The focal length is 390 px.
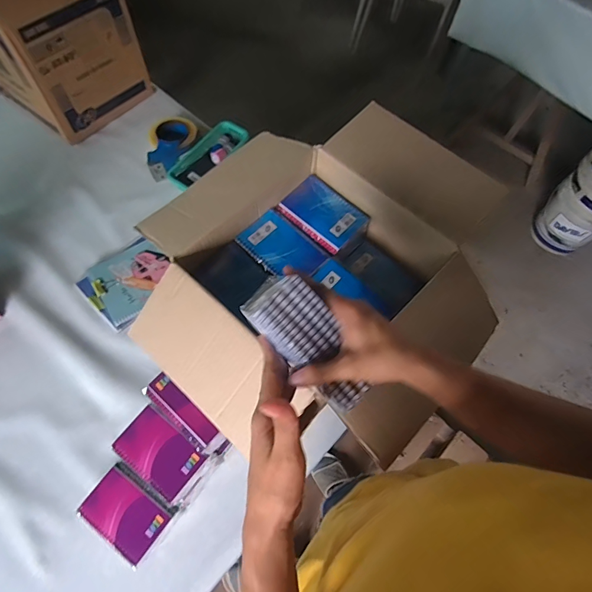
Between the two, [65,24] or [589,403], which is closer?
[65,24]

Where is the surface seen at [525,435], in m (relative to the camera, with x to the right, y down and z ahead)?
(0.198, 0.121, 0.337)

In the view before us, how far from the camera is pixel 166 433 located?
639 millimetres

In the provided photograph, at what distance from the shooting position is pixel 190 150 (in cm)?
100.7

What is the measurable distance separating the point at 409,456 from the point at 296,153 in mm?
1182

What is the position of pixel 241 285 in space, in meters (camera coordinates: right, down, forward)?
(-0.085, -0.017, 0.610)

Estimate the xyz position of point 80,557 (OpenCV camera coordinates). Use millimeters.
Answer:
(-360, 438, 654)

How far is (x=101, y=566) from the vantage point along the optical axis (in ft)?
2.12

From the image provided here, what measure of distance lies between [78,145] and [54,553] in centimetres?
94.5

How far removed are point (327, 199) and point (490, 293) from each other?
1.67 metres

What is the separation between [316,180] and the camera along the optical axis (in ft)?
2.28

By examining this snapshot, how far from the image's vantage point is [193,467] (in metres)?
0.60

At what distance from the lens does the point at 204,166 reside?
1006mm

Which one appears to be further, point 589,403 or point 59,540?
point 589,403

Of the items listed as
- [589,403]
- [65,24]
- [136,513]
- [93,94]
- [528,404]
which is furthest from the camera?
[589,403]

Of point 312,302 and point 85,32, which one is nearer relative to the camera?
point 312,302

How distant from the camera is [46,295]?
86.0cm

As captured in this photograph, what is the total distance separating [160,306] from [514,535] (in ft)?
1.58

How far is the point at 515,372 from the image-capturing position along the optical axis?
186.9 cm

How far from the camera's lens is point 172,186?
0.99 metres

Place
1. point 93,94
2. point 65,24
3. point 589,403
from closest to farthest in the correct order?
1. point 65,24
2. point 93,94
3. point 589,403

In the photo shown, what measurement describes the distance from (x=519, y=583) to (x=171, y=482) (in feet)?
1.77

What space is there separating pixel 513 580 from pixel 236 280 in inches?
19.70
